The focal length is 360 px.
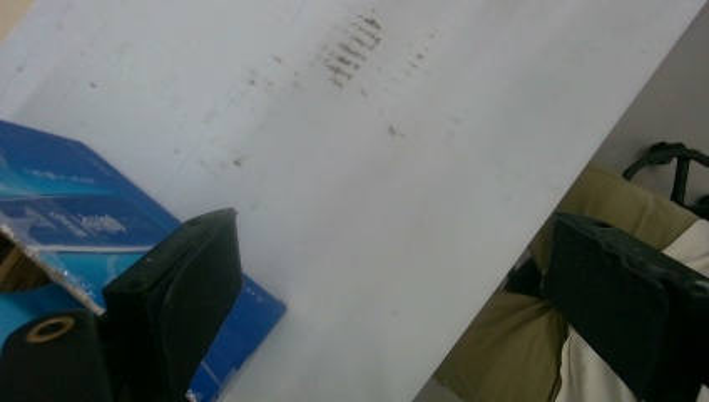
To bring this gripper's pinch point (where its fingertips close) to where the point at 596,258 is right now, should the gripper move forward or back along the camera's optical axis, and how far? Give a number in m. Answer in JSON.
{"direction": "back", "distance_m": 0.038}

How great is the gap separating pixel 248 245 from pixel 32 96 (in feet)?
0.808

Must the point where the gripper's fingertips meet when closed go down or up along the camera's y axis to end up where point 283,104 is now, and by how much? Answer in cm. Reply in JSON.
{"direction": "up", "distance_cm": 9.7}

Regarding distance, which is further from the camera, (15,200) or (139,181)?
(139,181)

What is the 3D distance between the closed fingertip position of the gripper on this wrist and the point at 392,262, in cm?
22.3

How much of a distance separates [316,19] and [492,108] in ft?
0.604

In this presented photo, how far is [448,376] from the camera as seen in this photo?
1.565 feet

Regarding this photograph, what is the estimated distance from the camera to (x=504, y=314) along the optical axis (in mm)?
487

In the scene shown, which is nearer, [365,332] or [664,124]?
[365,332]

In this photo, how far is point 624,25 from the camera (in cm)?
34.1

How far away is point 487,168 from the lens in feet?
1.099

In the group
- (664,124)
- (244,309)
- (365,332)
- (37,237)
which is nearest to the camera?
(37,237)

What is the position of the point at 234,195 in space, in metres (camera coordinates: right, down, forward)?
(-0.110, -0.006, 0.332)

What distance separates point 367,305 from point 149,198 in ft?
0.715

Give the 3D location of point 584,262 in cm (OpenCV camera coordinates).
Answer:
(5.0, 1.3, 7.9)

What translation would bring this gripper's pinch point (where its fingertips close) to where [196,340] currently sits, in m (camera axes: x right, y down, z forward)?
(-0.042, 0.021, -0.039)

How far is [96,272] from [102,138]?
20.9 cm

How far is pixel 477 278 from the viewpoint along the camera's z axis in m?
0.331

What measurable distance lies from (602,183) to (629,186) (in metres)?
0.033

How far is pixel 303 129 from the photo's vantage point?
1.099 ft

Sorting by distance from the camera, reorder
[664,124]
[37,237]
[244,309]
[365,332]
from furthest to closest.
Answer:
[664,124] > [365,332] > [244,309] > [37,237]

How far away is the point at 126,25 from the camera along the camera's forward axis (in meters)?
0.340

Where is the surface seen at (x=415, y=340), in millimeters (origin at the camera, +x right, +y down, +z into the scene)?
(55, 126, 327)

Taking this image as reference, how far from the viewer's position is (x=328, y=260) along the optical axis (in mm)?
329

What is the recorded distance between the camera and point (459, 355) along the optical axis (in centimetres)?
46.8

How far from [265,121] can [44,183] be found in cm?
16.9

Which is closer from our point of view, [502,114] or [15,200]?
[15,200]
